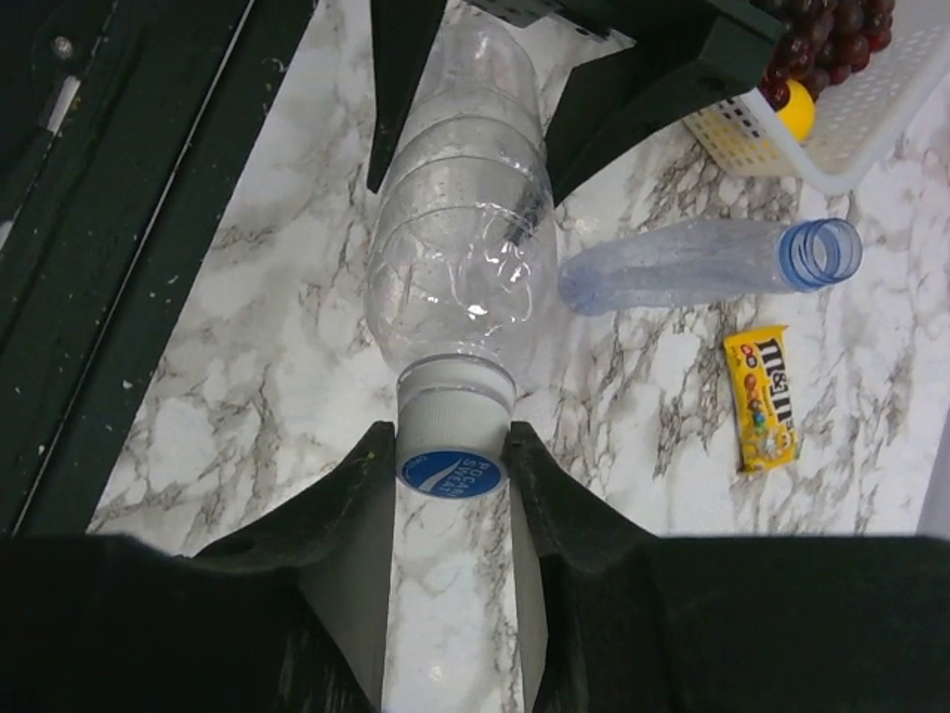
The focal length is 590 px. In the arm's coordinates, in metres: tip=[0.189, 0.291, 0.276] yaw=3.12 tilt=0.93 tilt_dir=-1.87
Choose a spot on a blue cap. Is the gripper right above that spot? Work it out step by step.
Blue cap: at (453, 473)
Going straight down, the gripper lands at: (455, 436)
Offset right in the picture ≈ -0.003 m
Offset up in the picture ≈ -0.008 m
Picture right, in the arm's axes = (cos(yaw), sin(yaw)) = (cos(3.12), sin(3.12)) = (-1.000, 0.022)
Picture up, in the arm's axes = (-sin(yaw), cos(yaw)) = (-0.022, -1.000)
Move = offset right × picture right + offset up × picture up = -0.003 × (-1.000, 0.022) + (-0.008) × (-0.022, -1.000) = (0.003, 0.008) m
Goal = tip + move = (0.189, 0.291) + (0.003, 0.008) = (0.192, 0.299) m
Length of the move = √(0.003² + 0.008²) = 0.009 m
Lined up (within 0.02 m)? 0.009 < 0.02, so yes
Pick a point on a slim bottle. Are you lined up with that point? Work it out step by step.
Slim bottle: at (698, 265)
Going straight down, the gripper lands at: (455, 436)
Offset right in the picture ≈ 0.177 m
Offset up in the picture ≈ 0.072 m
Picture right, in the arm's axes = (cos(yaw), sin(yaw)) = (cos(3.12), sin(3.12)) = (-1.000, 0.022)
Picture up, in the arm's axes = (-sin(yaw), cos(yaw)) = (-0.022, -1.000)
Move = offset right × picture right + offset up × picture up = 0.177 × (-1.000, 0.022) + 0.072 × (-0.022, -1.000) = (-0.179, -0.068) m
Goal = tip + move = (0.189, 0.291) + (-0.179, -0.068) = (0.010, 0.223) m
Length of the move = √((-0.179)² + (-0.068)²) = 0.191 m
Lined up (within 0.02 m)? 0.191 ≥ 0.02, so no
